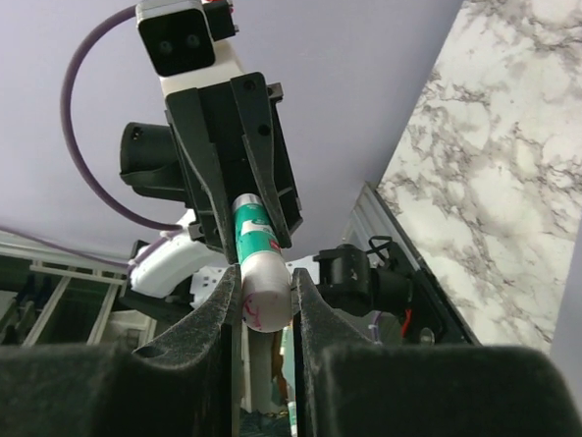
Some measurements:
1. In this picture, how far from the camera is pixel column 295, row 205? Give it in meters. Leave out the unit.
0.255
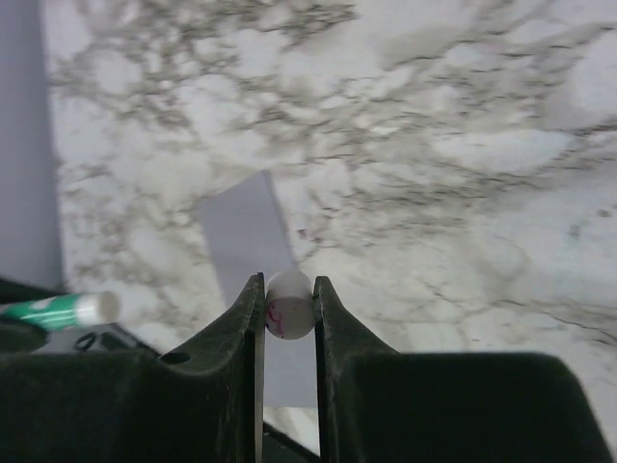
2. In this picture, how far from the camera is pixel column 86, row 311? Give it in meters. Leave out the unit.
0.196
